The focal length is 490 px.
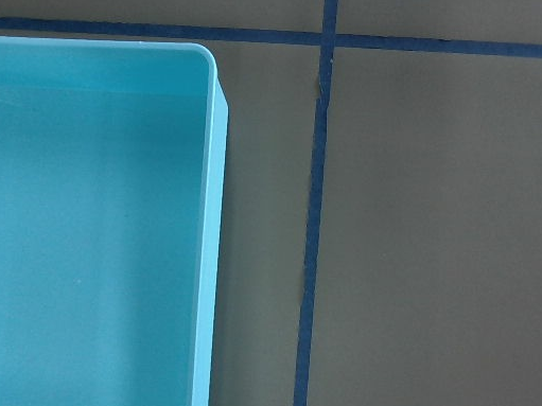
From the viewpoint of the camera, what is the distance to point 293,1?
38.9 cm

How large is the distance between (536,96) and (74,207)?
14.76 inches

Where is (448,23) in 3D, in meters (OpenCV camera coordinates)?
(0.139, -0.141, 0.381)

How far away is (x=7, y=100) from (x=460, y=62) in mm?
365

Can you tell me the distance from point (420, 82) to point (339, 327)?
20.3cm

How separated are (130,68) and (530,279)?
0.335m

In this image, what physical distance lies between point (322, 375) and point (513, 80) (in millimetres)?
276

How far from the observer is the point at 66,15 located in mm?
402

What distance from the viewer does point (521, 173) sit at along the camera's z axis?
377 mm

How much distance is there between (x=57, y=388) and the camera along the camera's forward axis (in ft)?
1.312

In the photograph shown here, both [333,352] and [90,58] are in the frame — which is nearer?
[90,58]

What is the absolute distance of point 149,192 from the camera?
0.394 metres

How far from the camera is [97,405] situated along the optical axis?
398 mm

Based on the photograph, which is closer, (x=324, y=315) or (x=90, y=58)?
(x=90, y=58)

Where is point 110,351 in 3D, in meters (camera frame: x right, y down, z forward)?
(-0.128, 0.119, 0.396)

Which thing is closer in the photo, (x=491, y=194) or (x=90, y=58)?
(x=90, y=58)

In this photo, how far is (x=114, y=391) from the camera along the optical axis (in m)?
0.396

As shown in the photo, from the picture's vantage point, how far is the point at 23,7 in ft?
1.326

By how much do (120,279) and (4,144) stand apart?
146mm

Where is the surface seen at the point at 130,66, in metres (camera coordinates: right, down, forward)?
(-0.093, -0.091, 0.325)

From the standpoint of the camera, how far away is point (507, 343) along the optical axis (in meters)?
0.379
